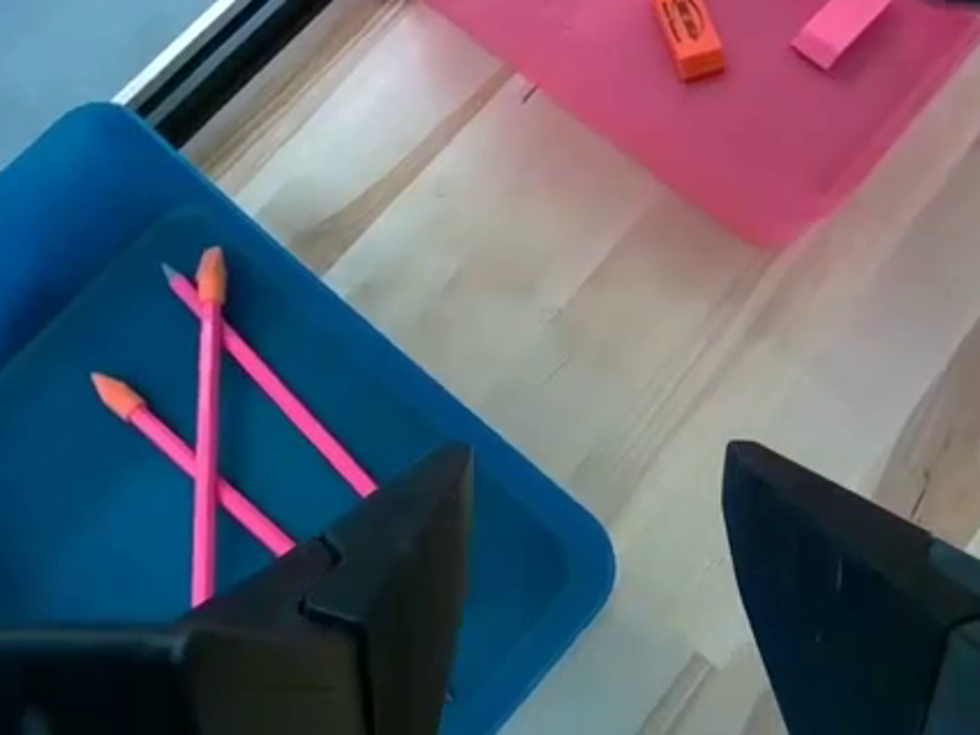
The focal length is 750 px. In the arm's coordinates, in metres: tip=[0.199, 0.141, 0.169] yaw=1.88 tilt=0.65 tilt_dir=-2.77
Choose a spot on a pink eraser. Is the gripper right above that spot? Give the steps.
Pink eraser: at (842, 19)
Spot straight below the gripper: (598, 533)
Offset right in the image ≈ 0.116 m
Offset up in the image ≈ 0.228 m
Image right, in the arm's axes = (cos(yaw), sin(yaw)) = (cos(1.88), sin(1.88)) = (-0.304, 0.953)
Image up, in the arm's axes = (-sin(yaw), cos(yaw)) = (-0.953, -0.304)
Move = offset right * image right + offset up * image up = 0.116 * (-0.304, 0.953) + 0.228 * (-0.953, -0.304) = (-0.253, 0.041) m
Target = tip + move = (0.199, 0.141) + (-0.253, 0.041) = (-0.054, 0.182) m
Distance to move = sqrt((-0.253)^2 + 0.041^2) = 0.256 m
Lined up (within 0.02 m)? 0.256 >= 0.02, so no
